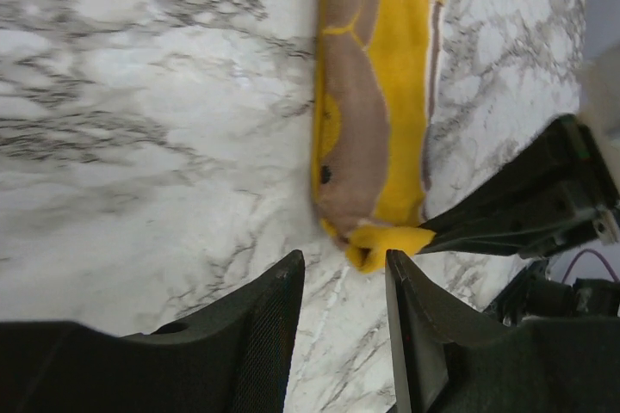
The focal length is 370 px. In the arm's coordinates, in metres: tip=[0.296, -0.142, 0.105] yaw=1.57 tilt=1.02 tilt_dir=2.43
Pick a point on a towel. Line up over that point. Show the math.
Towel: pixel (378, 51)
Spot straight below the gripper: (227, 224)
Gap right in the image ≈ 0.115 m
Gap up in the image ≈ 0.111 m
Image right, in the arm's axes = (cos(yaw), sin(yaw)) = (cos(1.57), sin(1.57)) = (0.001, 1.000)
Image up, in the arm's axes = (-sin(yaw), cos(yaw)) = (-1.000, 0.001)
Move = gap right × image right + gap up × image up = 0.115 × (0.001, 1.000) + 0.111 × (-1.000, 0.001) = (-0.111, 0.115) m
Goal = tip + move = (0.296, -0.142) + (-0.111, 0.115) = (0.185, -0.027) m
Distance to move = √((-0.111)² + 0.115²) = 0.160 m
Lined up before moving (within 0.02 m)? 0.160 ≥ 0.02, so no
